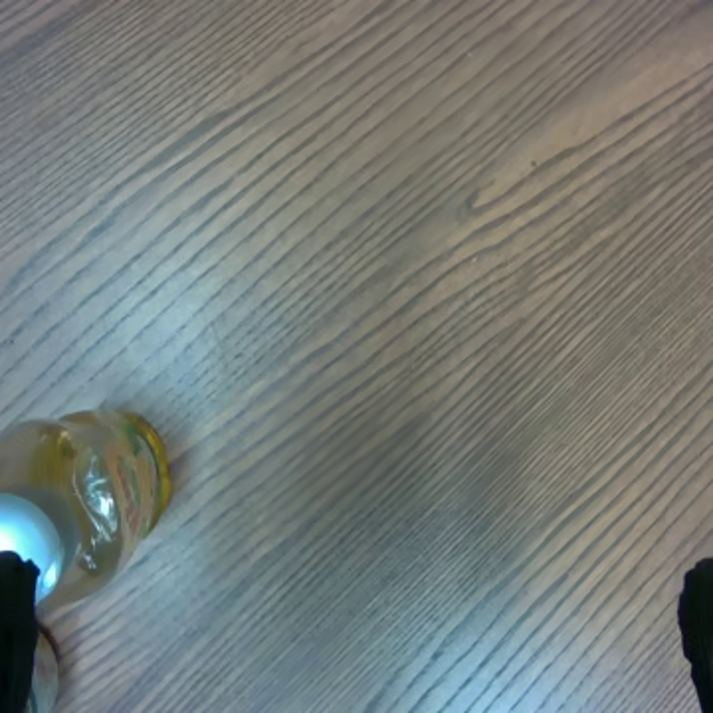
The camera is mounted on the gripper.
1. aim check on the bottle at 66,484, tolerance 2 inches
No.
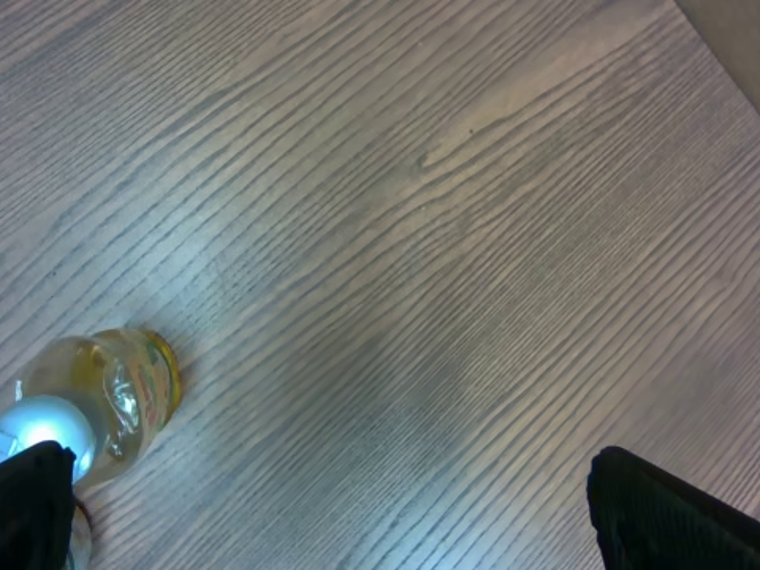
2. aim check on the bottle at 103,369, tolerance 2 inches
No.
